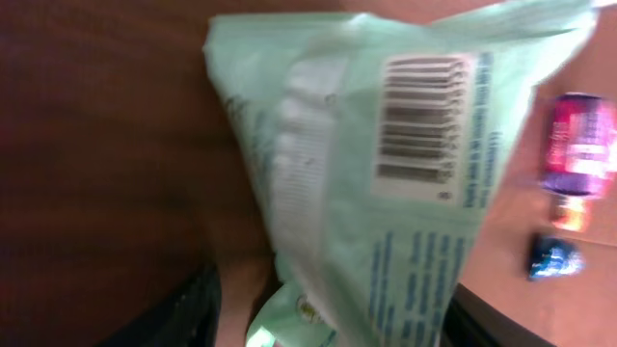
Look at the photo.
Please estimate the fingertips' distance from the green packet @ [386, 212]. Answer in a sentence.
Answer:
The green packet @ [386, 212] sits 43 millimetres from the gripper's fingertips.
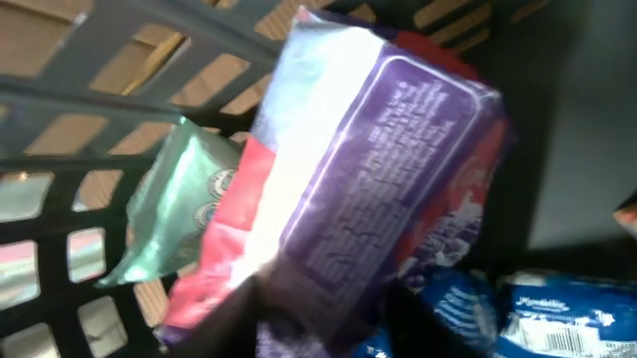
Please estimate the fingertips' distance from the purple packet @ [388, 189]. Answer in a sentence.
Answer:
The purple packet @ [388, 189] sits 44 millimetres from the gripper's fingertips.
